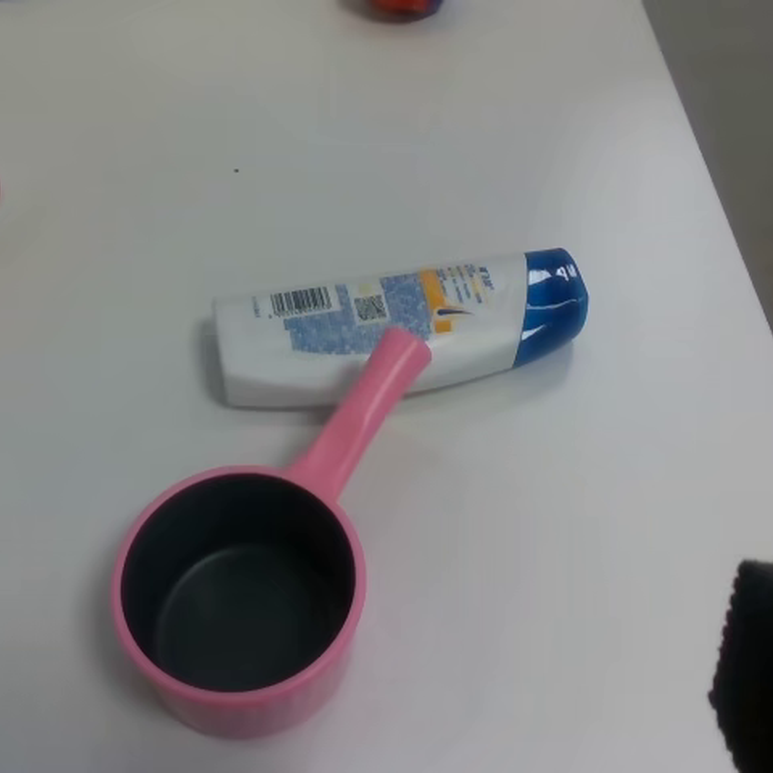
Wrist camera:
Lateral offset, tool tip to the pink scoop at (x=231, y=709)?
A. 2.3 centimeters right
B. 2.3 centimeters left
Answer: B
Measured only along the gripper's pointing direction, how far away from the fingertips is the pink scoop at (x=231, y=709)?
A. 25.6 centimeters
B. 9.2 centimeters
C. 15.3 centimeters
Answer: C
